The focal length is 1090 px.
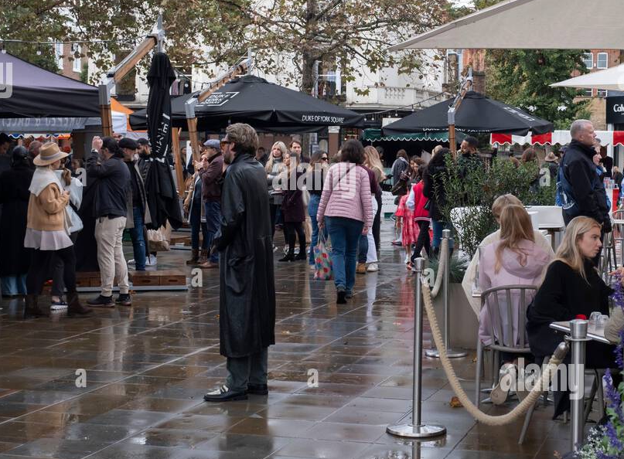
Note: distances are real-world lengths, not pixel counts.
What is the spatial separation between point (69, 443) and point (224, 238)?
1.83m

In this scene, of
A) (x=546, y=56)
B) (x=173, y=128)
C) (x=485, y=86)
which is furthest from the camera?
(x=485, y=86)

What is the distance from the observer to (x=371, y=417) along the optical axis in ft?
23.1

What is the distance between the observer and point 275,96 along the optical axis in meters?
17.7

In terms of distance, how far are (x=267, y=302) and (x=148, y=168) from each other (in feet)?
23.6

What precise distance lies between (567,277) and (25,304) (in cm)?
670

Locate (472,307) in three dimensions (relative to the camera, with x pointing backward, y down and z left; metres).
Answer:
(-8.28, 0.59, -1.23)

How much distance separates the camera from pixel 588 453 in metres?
4.14

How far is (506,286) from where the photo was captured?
6.84 m

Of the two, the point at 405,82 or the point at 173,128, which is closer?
the point at 173,128

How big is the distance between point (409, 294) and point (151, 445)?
727 cm

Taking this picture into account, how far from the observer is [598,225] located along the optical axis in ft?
20.7

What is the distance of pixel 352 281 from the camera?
1261 cm

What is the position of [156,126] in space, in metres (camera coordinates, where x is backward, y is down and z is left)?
(-13.49, -1.28, 1.93)

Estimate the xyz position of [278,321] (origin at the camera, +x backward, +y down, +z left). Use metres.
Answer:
(-11.16, 0.95, 0.34)

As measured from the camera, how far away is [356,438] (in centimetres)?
651

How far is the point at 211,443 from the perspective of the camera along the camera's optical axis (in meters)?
6.41

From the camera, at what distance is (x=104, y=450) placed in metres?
6.22

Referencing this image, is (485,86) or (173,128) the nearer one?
(173,128)

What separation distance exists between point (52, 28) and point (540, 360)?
23.8m

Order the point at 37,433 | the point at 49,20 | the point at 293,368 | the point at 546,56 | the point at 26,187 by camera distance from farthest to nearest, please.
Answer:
the point at 546,56 → the point at 49,20 → the point at 26,187 → the point at 293,368 → the point at 37,433

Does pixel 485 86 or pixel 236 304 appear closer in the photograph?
pixel 236 304

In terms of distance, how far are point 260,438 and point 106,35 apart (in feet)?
79.0
